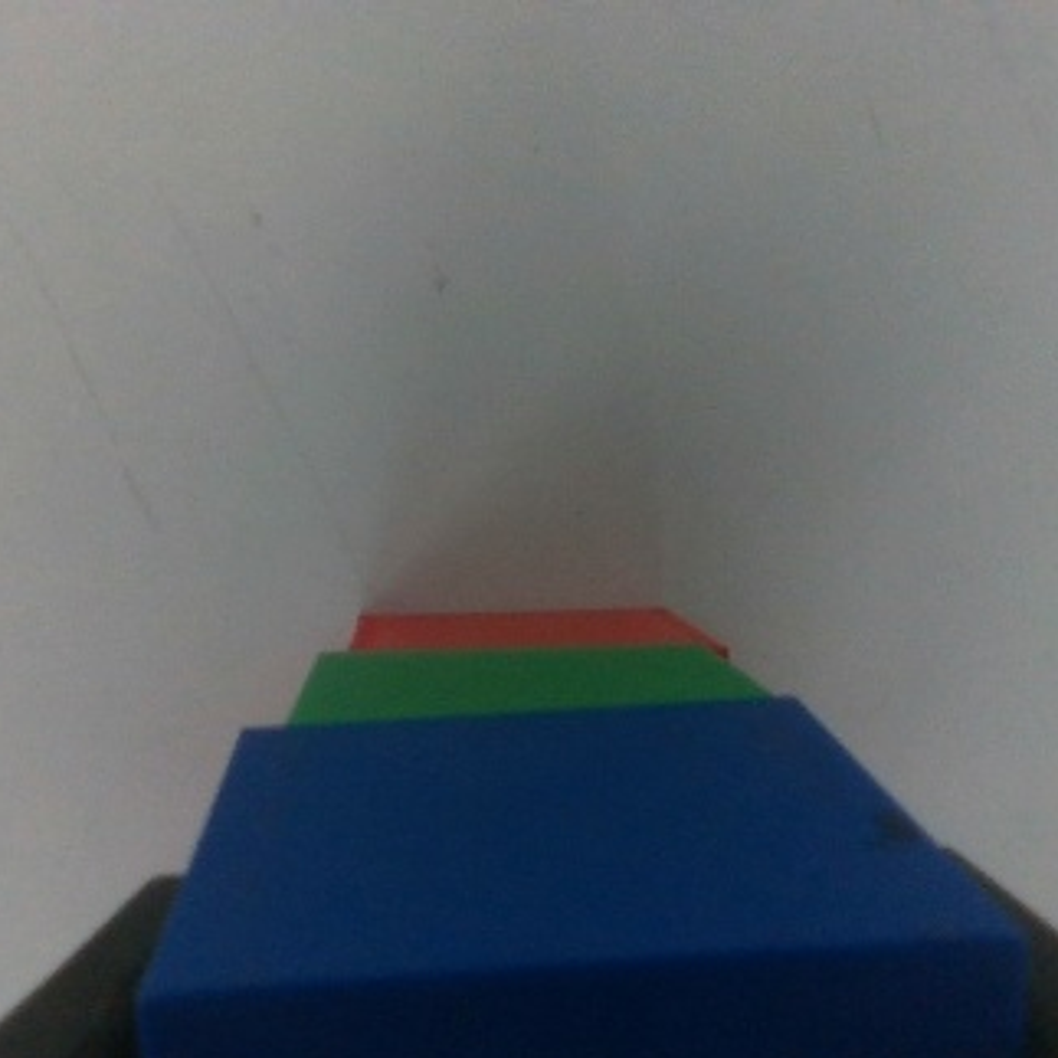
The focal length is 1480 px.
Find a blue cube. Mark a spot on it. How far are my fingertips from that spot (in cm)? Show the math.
Where the fingertips would meet: pixel (570, 953), depth ≈ 11.9 cm
Blue cube: pixel (578, 944), depth ≈ 10.2 cm
Ahead = object depth - fingertip depth = 10.2 - 11.9 = -1.7 cm
Right of the fingertips ≈ 0.0 cm
Down from the fingertips ≈ -0.5 cm
Straight-line distance = √(ahead² + right² + down²) = √((-1.7)² + 0.0² + (-0.5)²) = 1.8 cm
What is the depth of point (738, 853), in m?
0.117
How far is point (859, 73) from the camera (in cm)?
23.1
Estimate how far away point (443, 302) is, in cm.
23.2
